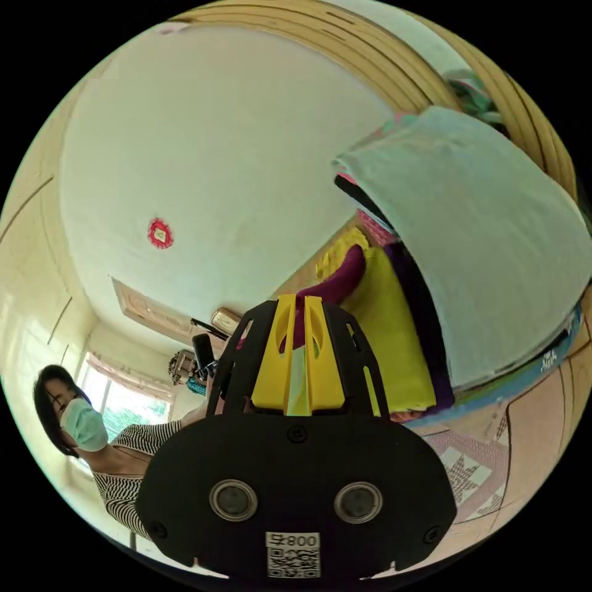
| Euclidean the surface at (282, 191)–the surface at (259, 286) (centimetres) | 79 |
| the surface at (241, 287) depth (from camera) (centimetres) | 143 |
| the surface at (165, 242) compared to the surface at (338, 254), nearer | surface at (338, 254) |
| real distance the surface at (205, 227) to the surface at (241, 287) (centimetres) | 58 |
